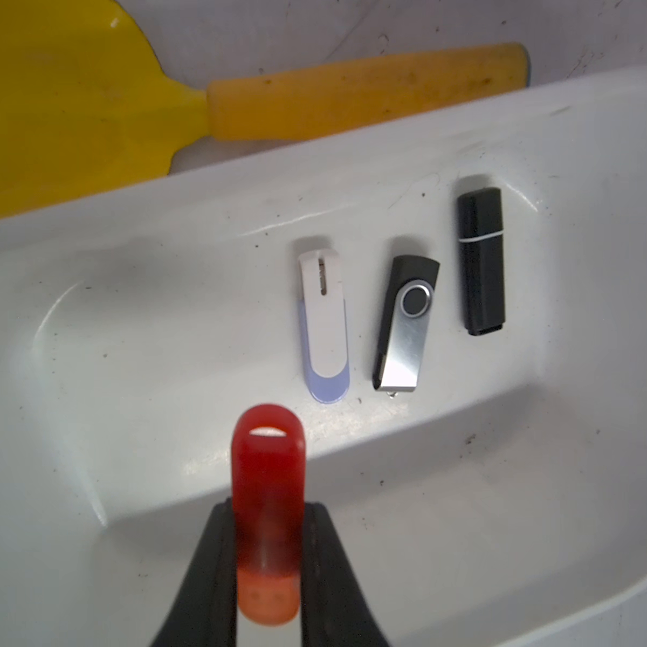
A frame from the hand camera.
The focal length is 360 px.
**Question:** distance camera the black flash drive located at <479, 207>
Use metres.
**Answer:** 0.145 metres

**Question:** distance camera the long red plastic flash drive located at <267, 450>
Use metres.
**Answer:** 0.078 metres

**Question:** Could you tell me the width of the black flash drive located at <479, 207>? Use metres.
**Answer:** 0.016 metres

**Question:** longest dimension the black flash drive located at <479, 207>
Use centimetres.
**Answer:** 5.6 centimetres

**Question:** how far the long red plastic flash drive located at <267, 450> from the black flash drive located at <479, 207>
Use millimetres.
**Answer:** 126 millimetres

